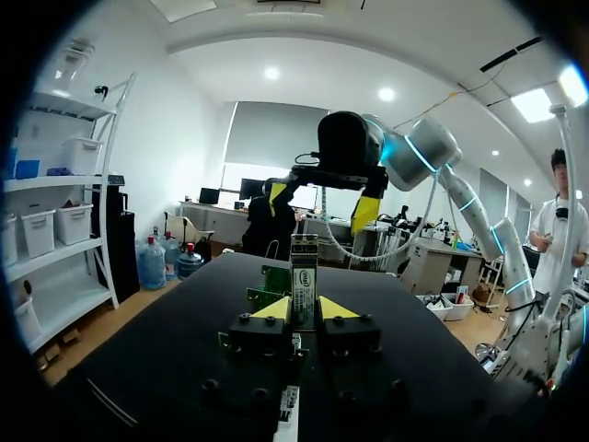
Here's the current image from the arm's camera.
How far does the surface at (459, 141) sit from the module at (303, 267)? I need it in meters. A rough figure will do. Digits only.

3.7

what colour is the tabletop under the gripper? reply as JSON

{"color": "black"}

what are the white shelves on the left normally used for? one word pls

Storage

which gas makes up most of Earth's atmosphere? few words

Nitrogen, about 78%

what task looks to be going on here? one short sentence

A gripper is holding a small electronic module over a table, with a robot arm nearby.

The surface at (308, 138) closer than the surface at (150, 269)?

no

Which is nearest the camera out of the surface at (220, 200) and the module at (303, 267)?

module at (303, 267)

Can you tell me which is farther away, the surface at (172, 342) or the surface at (339, 215)?

surface at (339, 215)

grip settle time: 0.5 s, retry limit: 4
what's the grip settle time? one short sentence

The grip settle time is 0.5 s.

